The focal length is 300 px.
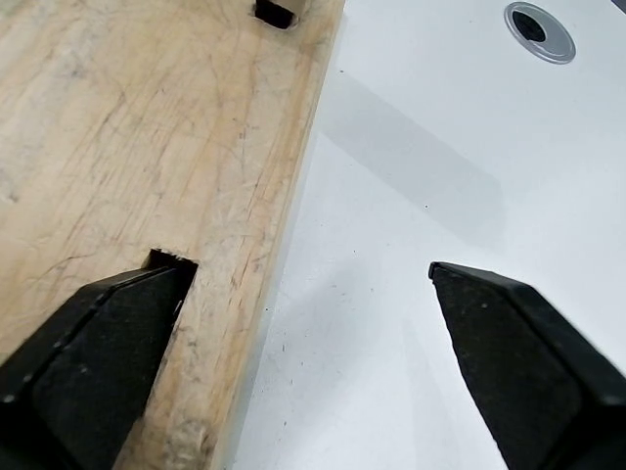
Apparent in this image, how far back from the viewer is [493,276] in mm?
77

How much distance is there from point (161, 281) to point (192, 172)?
4.0 centimetres

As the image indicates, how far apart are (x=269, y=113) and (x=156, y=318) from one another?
0.083 m

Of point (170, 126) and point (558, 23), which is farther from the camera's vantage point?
point (558, 23)

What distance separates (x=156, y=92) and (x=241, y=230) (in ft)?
0.205

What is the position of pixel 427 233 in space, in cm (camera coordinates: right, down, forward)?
(5.5, -1.0, 13.9)

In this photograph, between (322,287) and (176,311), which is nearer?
(176,311)

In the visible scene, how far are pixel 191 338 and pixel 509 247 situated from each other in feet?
0.479

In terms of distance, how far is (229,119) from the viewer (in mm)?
111

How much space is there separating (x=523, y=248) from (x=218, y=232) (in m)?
0.144

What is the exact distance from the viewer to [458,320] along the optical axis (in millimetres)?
84

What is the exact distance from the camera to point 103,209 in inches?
3.63

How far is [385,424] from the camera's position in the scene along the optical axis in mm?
110

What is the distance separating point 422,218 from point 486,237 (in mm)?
34

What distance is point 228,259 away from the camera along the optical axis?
0.092m

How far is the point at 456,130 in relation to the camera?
16.2 centimetres

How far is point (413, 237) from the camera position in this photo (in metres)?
0.137

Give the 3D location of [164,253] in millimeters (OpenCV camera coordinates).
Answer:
(-45, 0, 92)

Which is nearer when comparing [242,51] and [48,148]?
[48,148]

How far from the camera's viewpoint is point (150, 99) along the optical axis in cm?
10.8

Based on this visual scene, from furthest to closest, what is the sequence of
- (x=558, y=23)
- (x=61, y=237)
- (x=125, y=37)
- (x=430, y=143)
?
(x=558, y=23) > (x=430, y=143) > (x=125, y=37) > (x=61, y=237)

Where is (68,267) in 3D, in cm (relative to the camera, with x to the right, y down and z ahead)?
(-6.9, 0.4, 8.5)

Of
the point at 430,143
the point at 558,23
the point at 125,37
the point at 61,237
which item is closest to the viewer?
the point at 61,237
